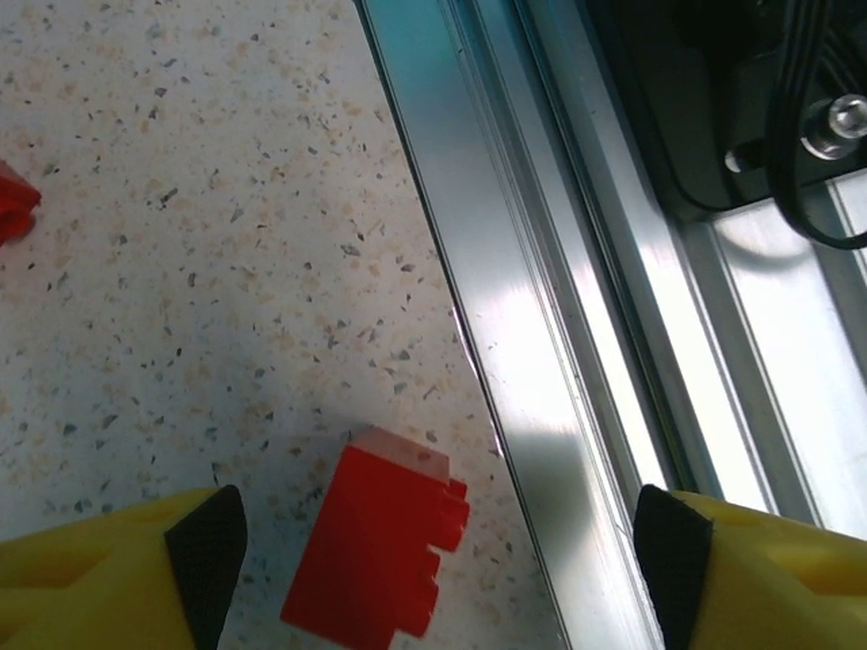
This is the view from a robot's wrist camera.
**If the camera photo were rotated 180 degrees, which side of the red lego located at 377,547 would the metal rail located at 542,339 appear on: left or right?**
Left.

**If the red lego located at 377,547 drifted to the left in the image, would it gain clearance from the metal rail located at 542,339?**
Yes.

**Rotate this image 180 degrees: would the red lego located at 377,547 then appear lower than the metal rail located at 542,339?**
No.

